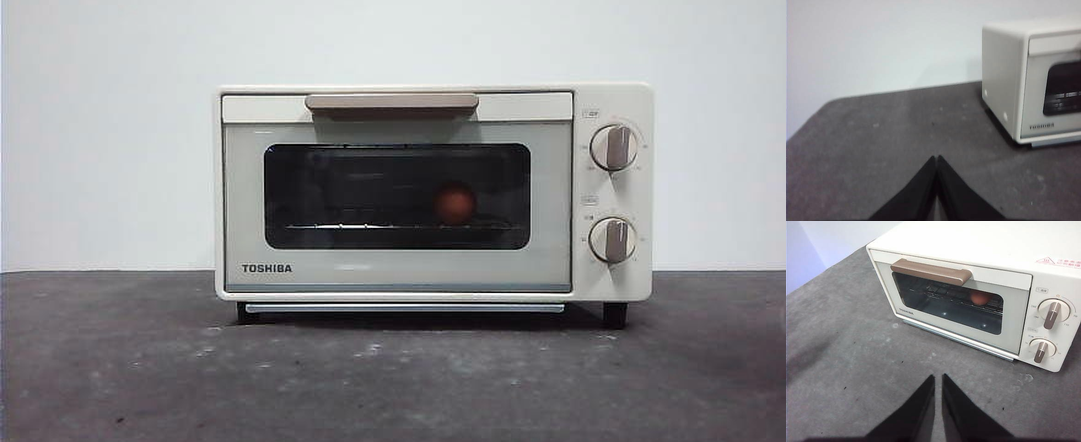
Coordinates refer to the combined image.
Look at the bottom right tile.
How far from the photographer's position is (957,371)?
1.320 ft

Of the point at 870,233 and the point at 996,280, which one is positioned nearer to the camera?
the point at 996,280

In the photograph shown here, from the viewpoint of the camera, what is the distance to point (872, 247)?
1.233 ft

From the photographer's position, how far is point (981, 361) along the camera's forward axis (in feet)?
1.338

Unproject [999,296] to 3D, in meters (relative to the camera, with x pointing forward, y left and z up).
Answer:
(0.303, -0.091, 0.050)

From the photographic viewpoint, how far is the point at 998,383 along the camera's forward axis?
1.217ft

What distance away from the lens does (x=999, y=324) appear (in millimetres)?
341

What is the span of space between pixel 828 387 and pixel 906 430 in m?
0.421

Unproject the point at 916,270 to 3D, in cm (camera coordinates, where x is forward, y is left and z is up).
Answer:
(31.6, 3.2, 9.2)

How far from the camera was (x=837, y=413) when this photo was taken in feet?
1.245

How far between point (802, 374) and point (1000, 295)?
444 millimetres

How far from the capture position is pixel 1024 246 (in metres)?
0.287

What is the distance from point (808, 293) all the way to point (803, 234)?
786mm

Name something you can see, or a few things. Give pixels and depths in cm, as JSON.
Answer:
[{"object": "oven", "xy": [970, 239], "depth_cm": 32.9}, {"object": "egg", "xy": [980, 299], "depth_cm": 33.6}]

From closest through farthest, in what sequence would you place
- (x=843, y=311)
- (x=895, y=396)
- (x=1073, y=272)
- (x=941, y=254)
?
(x=1073, y=272) → (x=941, y=254) → (x=895, y=396) → (x=843, y=311)

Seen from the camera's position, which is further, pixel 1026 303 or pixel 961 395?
pixel 1026 303

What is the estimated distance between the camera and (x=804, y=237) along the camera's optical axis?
124.7cm

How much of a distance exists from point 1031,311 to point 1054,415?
0.168m
